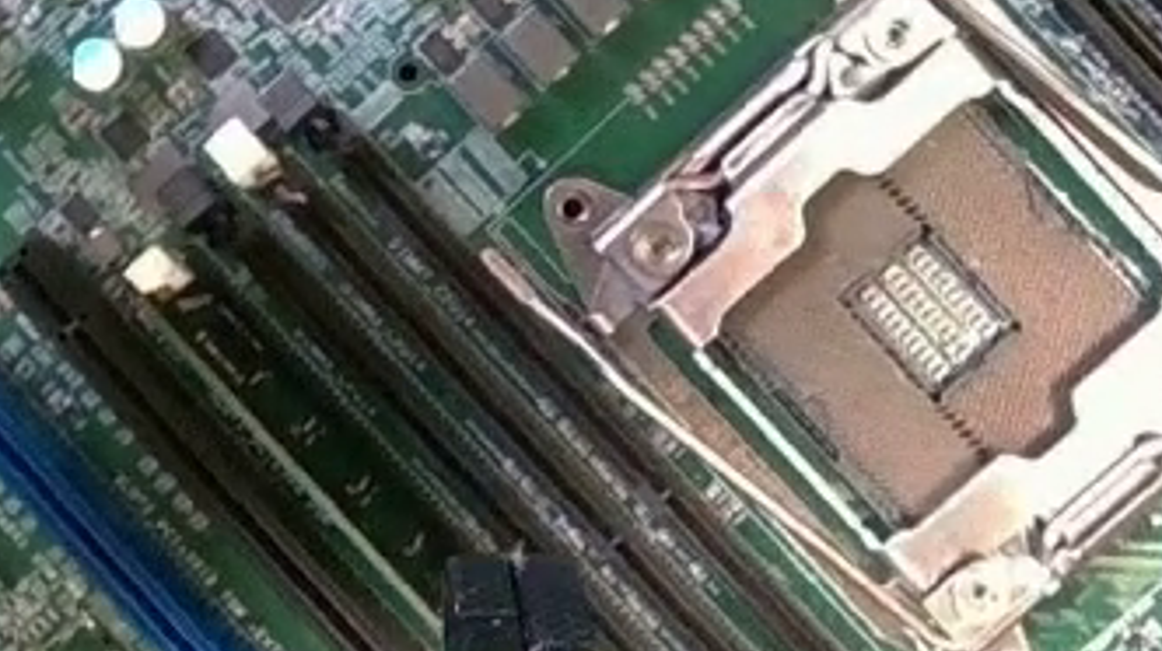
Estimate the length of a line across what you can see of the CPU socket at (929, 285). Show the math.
Physical size ≈ 8.4 cm
Edge pixels: (738, 104), (1157, 502)
Apparent size = √((1157 - 738)² + (502 - 104)²) = 578 px
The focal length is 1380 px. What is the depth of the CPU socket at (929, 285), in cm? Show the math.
Distance = focal length · physical size / apparent size = 1380 · 8.4 / 578 = 20.1 cm
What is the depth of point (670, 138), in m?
0.209
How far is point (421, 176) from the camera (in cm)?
21.2
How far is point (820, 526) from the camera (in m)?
0.207
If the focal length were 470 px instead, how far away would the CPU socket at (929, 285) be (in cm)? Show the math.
Distance = focal length · physical size / apparent size = 470 · 8.4 / 578 = 6.8 cm
